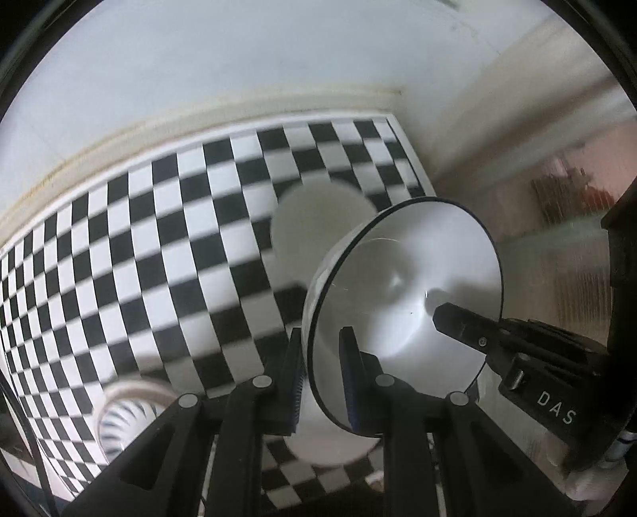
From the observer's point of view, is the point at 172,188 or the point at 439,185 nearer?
the point at 172,188

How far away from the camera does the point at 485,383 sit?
34.4cm

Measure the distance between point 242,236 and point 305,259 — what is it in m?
0.081

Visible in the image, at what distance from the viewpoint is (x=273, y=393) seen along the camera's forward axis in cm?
7.2

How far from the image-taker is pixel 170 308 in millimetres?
238

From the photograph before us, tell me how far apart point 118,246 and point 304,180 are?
0.860ft

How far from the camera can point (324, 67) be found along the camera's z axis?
262 mm

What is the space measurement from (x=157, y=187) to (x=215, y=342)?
21.1cm

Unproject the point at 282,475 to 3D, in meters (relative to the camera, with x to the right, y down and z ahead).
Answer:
(-0.051, 0.275, 0.232)

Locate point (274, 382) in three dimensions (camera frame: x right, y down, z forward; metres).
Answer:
(-0.016, 0.040, 0.076)

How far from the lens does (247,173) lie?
0.285 m

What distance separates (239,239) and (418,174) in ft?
0.977

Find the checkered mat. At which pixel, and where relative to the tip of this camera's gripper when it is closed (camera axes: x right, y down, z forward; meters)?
[159, 255], offset (-0.190, -0.051, 0.112)

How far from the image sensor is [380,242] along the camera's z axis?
0.148 meters

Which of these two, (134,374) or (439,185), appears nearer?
(134,374)

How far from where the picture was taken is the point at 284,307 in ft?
0.898

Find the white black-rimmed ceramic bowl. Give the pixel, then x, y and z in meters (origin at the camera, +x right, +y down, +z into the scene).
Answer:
(402, 314), at (0.058, 0.032, 0.161)

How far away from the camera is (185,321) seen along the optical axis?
0.241 metres

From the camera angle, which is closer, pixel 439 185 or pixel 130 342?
pixel 130 342
